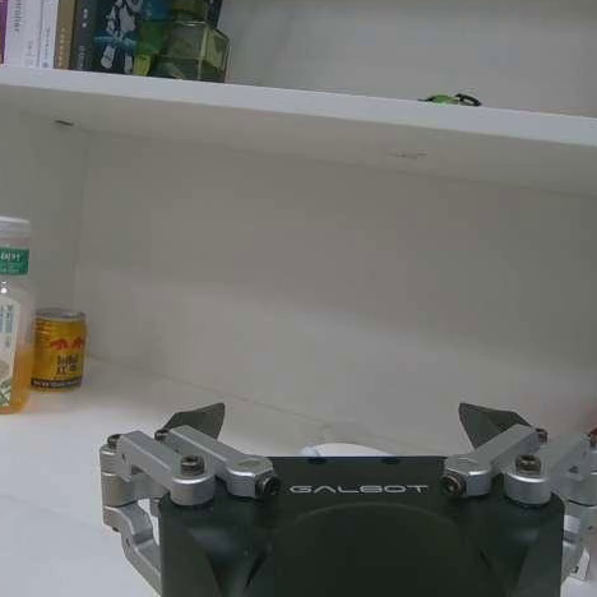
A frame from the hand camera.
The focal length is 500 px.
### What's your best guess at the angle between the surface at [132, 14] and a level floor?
approx. 86°

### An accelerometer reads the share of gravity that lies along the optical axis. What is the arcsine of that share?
approx. 7°

